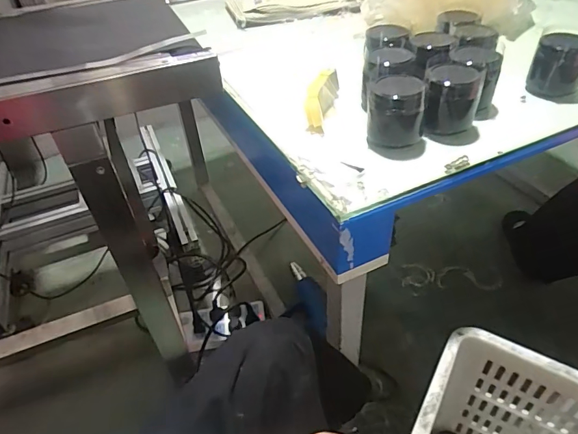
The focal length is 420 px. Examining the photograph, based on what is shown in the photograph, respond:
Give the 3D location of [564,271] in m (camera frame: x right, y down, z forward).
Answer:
(0.670, 0.132, 1.021)

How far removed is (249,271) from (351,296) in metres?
0.519

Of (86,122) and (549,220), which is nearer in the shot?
(86,122)

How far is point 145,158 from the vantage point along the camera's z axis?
1230mm

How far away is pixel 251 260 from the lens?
3.594ft

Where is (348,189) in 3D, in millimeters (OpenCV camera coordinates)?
(64, -30, 453)

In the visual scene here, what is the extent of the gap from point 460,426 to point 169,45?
0.769m

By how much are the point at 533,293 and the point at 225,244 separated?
805mm

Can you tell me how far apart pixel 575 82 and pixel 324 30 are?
437 millimetres

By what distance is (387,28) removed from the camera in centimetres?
62.1

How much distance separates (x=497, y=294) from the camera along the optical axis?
105.4 centimetres

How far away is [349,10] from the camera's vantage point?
33.80 inches

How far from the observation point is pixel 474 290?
1068mm

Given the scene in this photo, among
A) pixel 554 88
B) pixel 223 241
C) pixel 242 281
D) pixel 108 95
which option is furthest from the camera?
pixel 223 241

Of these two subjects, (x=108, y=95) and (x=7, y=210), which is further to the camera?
(x=7, y=210)

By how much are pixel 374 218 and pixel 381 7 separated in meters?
0.463

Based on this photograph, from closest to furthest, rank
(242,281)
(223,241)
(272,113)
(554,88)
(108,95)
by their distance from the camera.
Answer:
(108,95)
(554,88)
(272,113)
(242,281)
(223,241)

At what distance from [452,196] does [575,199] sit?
32.4 centimetres

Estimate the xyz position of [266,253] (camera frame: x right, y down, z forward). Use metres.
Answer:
(-0.063, 0.103, 1.213)

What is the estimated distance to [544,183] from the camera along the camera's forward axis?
119.1cm

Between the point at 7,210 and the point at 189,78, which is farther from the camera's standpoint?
the point at 7,210

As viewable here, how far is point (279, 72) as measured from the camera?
2.790ft

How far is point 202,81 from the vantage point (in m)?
0.530
